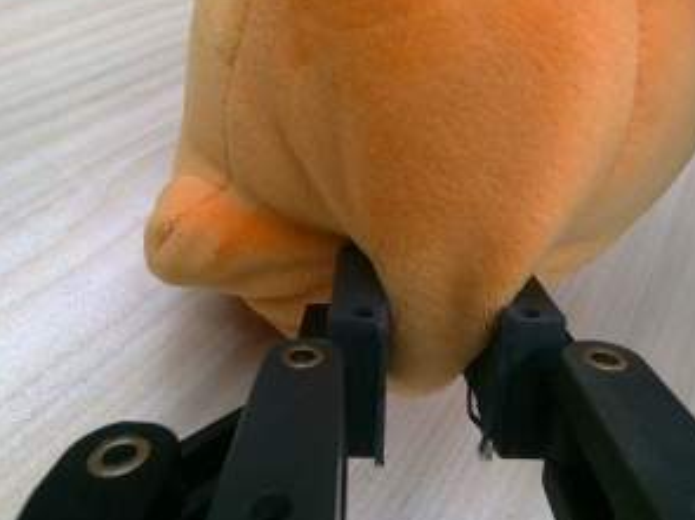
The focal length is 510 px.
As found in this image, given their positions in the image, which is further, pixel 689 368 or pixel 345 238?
pixel 689 368

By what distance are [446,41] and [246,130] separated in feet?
0.137

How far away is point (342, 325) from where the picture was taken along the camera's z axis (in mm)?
76

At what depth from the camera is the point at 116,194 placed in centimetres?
15.6

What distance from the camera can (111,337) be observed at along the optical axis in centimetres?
13.2

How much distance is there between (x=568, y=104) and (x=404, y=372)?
0.052 meters

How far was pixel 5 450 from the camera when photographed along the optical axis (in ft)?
0.370

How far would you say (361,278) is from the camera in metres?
0.087

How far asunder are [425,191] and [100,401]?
0.095 meters

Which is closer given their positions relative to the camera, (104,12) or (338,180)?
(338,180)

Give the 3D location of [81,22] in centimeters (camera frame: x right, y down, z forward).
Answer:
(-9.8, -8.8, 19.3)

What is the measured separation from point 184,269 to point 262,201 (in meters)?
0.020

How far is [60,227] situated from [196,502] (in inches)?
4.29

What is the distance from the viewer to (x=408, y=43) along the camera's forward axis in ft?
0.263

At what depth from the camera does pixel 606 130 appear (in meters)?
0.079

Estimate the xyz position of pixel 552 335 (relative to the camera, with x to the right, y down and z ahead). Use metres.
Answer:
(0.031, 0.011, 0.075)

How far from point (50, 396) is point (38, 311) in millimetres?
22

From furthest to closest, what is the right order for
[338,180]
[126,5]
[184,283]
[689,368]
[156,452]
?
[126,5]
[689,368]
[184,283]
[338,180]
[156,452]

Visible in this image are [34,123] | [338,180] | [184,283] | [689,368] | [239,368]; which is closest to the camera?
[338,180]

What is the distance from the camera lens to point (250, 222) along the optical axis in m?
0.096

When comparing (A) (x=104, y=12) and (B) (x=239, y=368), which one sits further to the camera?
(A) (x=104, y=12)

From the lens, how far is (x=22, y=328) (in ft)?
0.418

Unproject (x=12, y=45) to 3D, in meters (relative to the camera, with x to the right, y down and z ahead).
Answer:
(-0.112, -0.072, 0.177)
